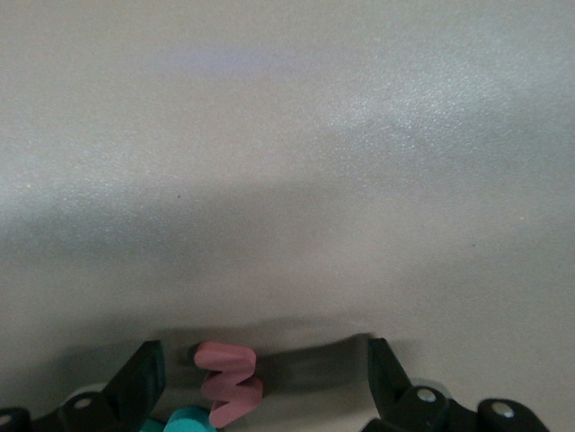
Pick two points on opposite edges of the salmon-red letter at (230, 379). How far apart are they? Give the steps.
Physical size ~ 2.1 cm
Endpoints: (202, 387), (252, 374)
Apparent size = sqrt((252 - 202)**2 + (387 - 374)**2) = 52 px
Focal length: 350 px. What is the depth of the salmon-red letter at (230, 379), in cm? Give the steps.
Distance = focal length * physical size / apparent size = 350 * 2.1 / 52 = 14.1 cm
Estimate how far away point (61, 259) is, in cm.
14.4
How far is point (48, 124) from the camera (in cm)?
13.7
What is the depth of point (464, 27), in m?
0.131
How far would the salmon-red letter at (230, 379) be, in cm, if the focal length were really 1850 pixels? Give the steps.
Distance = focal length * physical size / apparent size = 1850 * 2.1 / 52 = 74.7 cm
